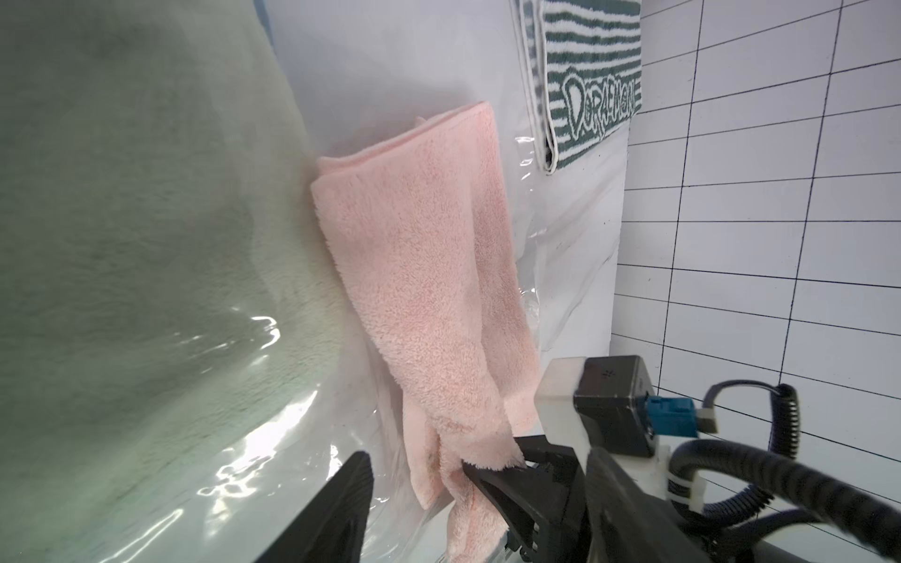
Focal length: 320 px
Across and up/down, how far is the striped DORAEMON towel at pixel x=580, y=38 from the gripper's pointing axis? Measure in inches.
5.2 inches right / 6.2 inches up
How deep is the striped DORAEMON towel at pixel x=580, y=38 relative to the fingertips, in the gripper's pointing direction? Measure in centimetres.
37.0 centimetres
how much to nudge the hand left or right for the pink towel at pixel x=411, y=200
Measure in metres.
0.026 metres left
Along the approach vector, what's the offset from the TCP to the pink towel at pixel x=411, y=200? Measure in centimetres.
9.8 centimetres
